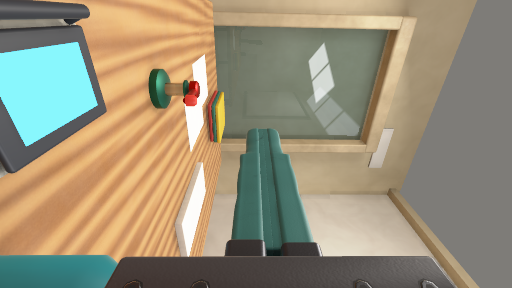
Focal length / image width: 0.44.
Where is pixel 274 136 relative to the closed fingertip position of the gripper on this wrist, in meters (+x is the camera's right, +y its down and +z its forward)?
(0.007, -0.001, -0.017)

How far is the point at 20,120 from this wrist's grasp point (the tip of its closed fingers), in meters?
0.211

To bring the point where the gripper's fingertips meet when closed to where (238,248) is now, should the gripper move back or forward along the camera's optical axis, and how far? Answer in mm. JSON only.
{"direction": "back", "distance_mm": 97}

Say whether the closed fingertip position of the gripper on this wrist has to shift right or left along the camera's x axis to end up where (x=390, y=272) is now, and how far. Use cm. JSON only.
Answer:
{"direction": "right", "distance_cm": 2.8}

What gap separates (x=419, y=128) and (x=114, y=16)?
11.436 ft

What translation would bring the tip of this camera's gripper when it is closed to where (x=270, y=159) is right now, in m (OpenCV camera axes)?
(0.003, 0.012, -0.043)

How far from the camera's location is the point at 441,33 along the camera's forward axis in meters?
2.474

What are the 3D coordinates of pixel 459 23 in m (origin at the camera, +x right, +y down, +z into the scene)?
(2.114, -1.252, 2.432)

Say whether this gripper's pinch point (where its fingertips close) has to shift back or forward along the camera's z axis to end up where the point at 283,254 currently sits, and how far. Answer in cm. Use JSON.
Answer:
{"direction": "back", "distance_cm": 9.6}

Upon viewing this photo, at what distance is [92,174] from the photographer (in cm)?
39.3

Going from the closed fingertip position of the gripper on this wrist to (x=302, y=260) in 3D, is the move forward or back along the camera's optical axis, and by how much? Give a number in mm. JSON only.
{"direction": "back", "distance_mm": 109}

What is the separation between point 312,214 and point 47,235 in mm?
3126

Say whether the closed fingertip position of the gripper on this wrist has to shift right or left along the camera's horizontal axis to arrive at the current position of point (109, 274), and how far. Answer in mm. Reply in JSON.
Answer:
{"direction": "left", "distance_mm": 130}

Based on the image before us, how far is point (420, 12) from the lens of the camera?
2377mm

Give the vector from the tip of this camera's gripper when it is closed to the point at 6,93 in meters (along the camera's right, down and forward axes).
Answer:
(-0.207, -0.038, 0.022)

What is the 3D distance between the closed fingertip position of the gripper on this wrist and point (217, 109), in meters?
1.270

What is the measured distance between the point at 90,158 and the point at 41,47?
214mm

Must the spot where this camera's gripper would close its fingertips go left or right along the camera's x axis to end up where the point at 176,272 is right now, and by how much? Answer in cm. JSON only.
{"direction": "left", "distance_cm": 2.4}

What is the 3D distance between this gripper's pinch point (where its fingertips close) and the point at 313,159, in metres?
3.138

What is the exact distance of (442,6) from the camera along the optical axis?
2.355 metres
